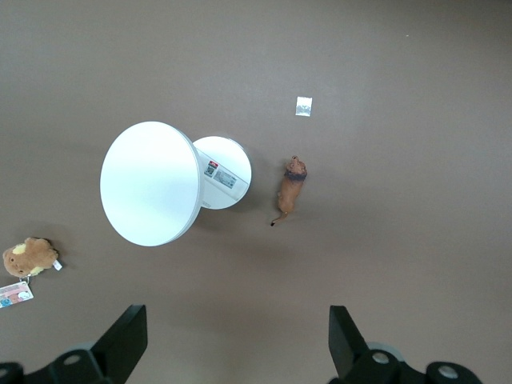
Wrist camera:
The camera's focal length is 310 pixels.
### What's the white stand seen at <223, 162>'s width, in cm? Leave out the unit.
10.1

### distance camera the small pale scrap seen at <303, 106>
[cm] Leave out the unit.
50.6

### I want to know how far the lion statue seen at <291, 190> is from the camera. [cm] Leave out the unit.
47.7

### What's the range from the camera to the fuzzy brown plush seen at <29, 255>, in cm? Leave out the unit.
53.3

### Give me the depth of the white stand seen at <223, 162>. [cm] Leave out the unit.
48.9

